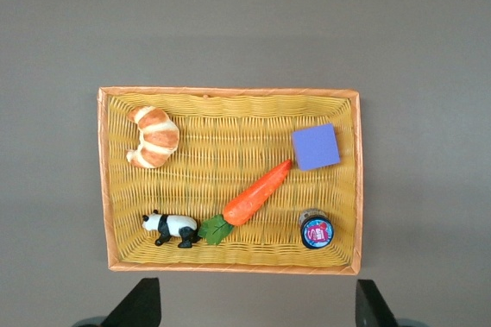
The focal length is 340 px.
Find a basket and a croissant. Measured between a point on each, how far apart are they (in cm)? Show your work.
Basket: at (236, 130), depth ≈ 56.4 cm
Croissant: at (160, 134), depth ≈ 51.5 cm
Gap across the image ≈ 11.3 cm
Depth gap = 56.4 − 51.5 = 4.9 cm
Straight-line distance = √(gap across the image² + depth gap²) = √(11.3² + 4.9²) = 12.3 cm
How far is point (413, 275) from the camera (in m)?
0.582
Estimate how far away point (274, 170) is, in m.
0.541
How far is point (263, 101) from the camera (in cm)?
51.7
